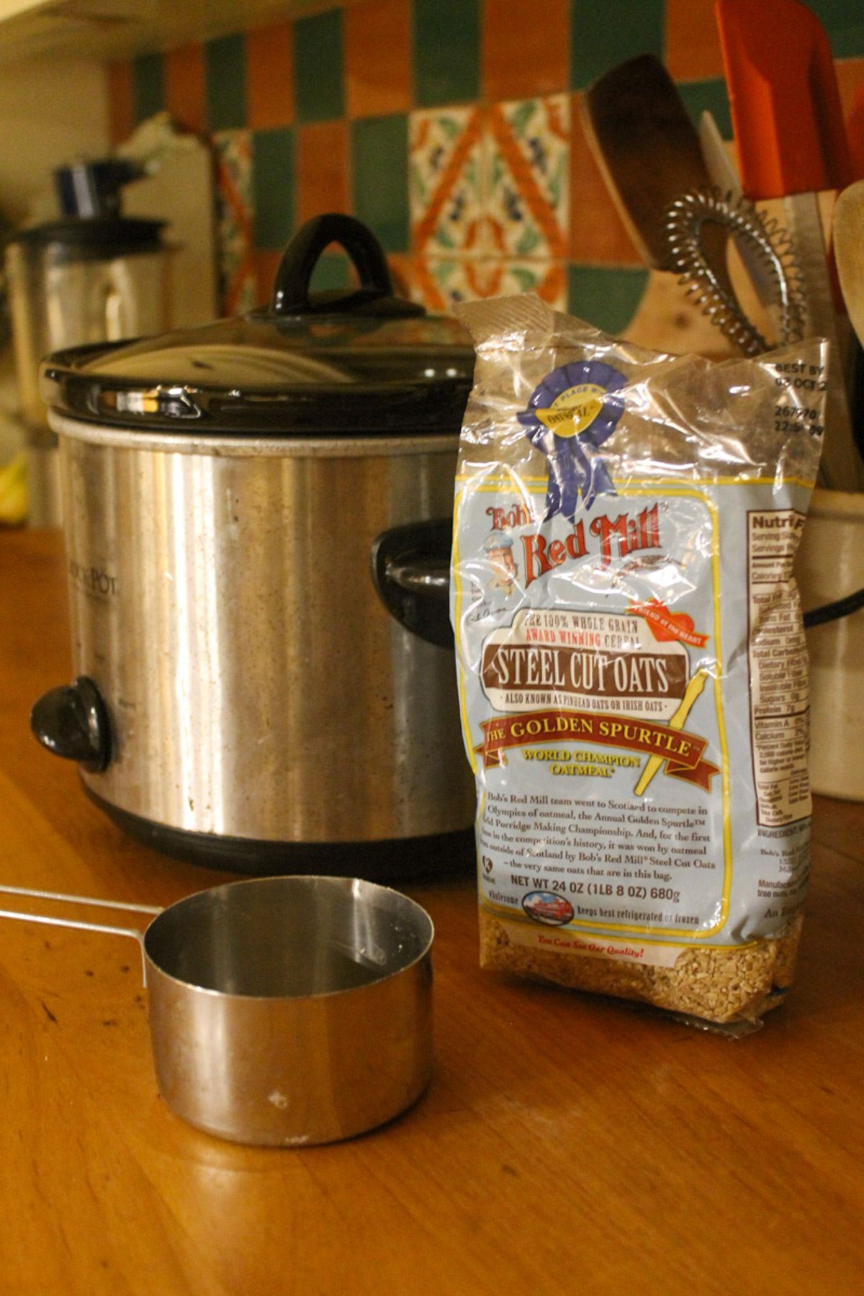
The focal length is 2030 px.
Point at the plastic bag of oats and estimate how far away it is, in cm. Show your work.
Position in the image: (638, 659)
Opposite edges: (617, 343), (658, 1006)
Size in the image = √((658 − 617)² + (1006 − 343)²) = 664 px
True size ≈ 22.4 cm
Depth = focal length × true size ÷ size in the image = 2030 × 22.4 ÷ 664 = 68.5 cm
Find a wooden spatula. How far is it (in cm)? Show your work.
Position in the image: (646, 153)
Opposite edges: (618, 65), (729, 291)
Size in the image = √((729 − 618)² + (291 − 65)²) = 252 px
True size ≈ 11.2 cm
Depth = focal length × true size ÷ size in the image = 2030 × 11.2 ÷ 252 = 90.2 cm
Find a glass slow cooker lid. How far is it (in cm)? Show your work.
Position in the image: (285, 358)
Opposite edges: (40, 389), (468, 338)
Size in the image = √((468 − 40)² + (389 − 338)²) = 431 px
True size ≈ 16.4 cm
Depth = focal length × true size ÷ size in the image = 2030 × 16.4 ÷ 431 = 77.2 cm
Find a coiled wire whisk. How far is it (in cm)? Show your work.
Position in the image: (753, 250)
Opposite edges: (683, 194), (793, 341)
Size in the image = √((793 − 683)² + (341 − 194)²) = 184 px
True size ≈ 7.6 cm
Depth = focal length × true size ÷ size in the image = 2030 × 7.6 ÷ 184 = 83.8 cm
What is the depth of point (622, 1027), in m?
0.707
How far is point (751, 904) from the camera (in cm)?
67.2
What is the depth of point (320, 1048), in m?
0.629
